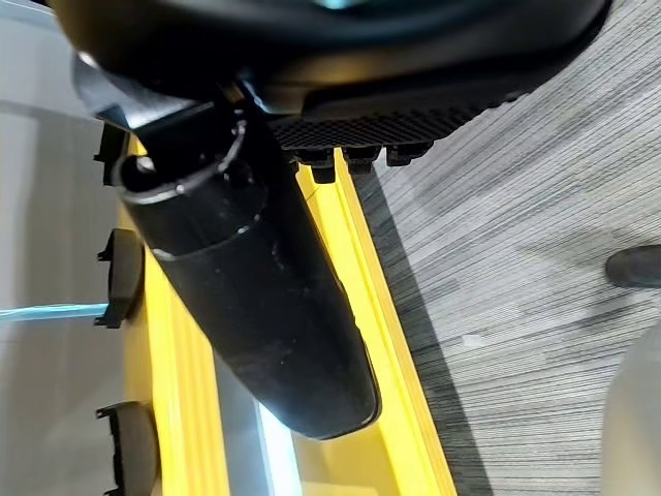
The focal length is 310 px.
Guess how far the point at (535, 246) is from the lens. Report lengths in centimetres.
66.9 cm
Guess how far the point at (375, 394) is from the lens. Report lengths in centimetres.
9.6 cm
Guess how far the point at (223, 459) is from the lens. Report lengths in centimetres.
39.7 cm
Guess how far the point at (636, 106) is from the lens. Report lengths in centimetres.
55.2 cm
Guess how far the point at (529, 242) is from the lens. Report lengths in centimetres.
67.9 cm
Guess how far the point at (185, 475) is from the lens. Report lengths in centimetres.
36.5 cm
